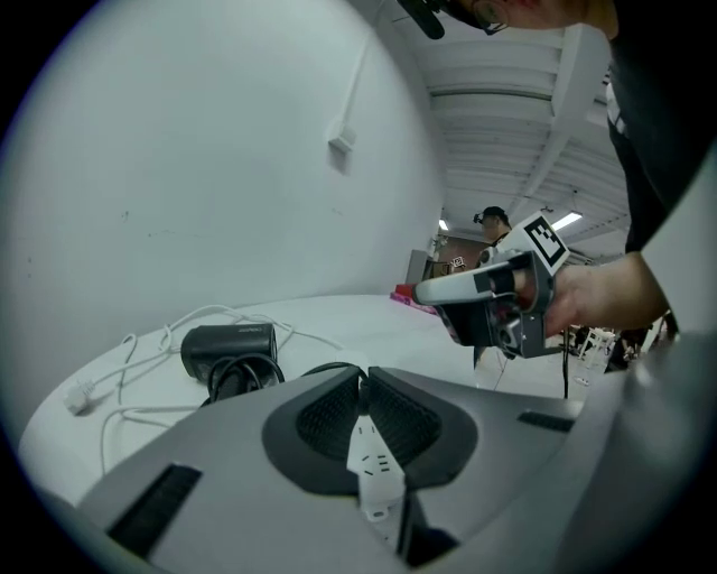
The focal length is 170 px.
Prompt: How far back from the lens is the dryer seen at x=230, y=345 (cm)? Format: JSON
Response: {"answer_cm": 16.2}

Prompt: Need to know the nearer one: the surface at x=408, y=278 or the surface at x=290, y=373. Format: JSON
Response: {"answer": "surface at x=290, y=373"}

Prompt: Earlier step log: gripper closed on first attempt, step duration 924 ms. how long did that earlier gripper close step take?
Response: 924 ms

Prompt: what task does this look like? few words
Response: Handling a power strip, maybe to plug in a device

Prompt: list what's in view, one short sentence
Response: A white power strip, a black cylindrical device with a cord, white cables and a plug on a white table, a second handheld gripper with a marker tag, and people in the background.

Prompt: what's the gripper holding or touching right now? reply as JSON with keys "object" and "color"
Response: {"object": "power strip", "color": "white"}

